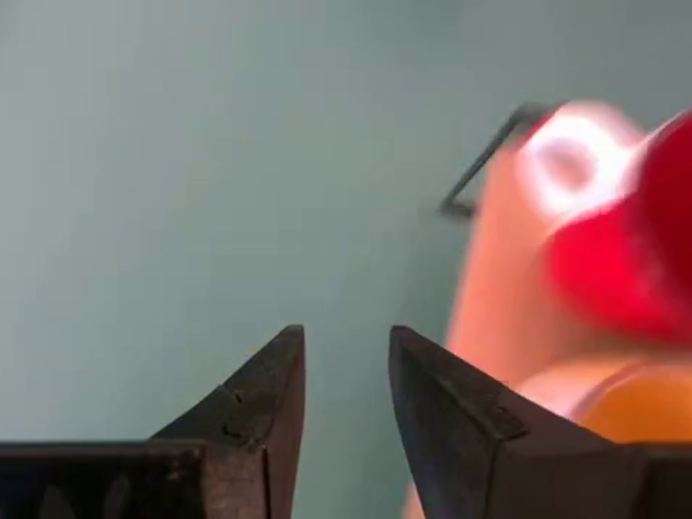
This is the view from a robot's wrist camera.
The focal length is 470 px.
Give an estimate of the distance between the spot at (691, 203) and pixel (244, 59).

39.6cm

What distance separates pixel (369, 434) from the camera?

39.9cm

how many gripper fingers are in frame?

Two gripper fingers are visible.

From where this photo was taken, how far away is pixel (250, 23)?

45.9cm

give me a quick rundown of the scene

Dark gripper fingers reach in from the bottom over a plain grey-green surface. On the right is a blurry salmon-orange container-like thing with red, whitish and orange items in or on it, plus a thin dark bar at its upper left edge. The left side of the surface is clear.

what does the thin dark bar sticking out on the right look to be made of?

Probably metal wire, though it's blurry

